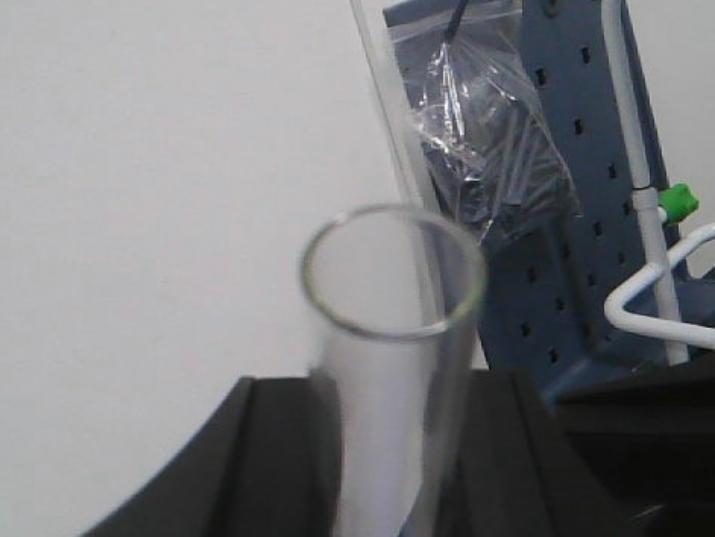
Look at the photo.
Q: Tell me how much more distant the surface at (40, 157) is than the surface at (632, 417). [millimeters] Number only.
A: 436
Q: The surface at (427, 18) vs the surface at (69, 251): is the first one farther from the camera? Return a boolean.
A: true
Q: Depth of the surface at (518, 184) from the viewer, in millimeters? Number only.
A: 809
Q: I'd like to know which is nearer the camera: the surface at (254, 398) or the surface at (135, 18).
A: surface at (254, 398)
